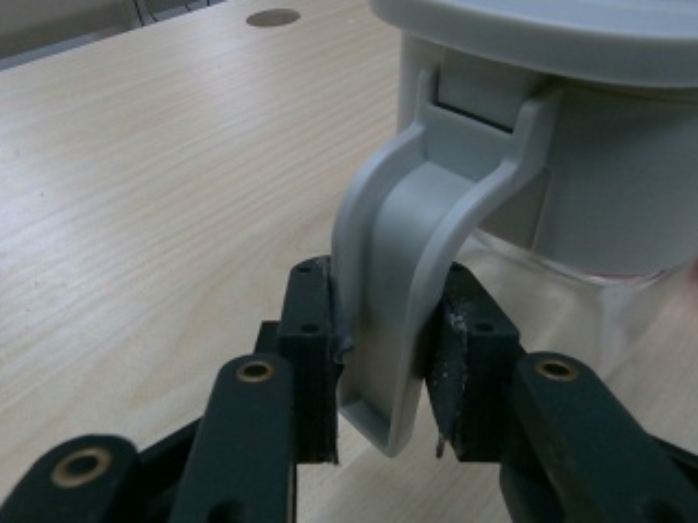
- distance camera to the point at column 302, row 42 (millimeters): 379
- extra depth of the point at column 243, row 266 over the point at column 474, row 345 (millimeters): 125
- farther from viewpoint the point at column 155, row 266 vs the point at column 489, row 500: point at column 155, row 266
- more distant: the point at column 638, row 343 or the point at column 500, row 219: point at column 638, row 343
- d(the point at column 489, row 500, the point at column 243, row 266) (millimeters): 123
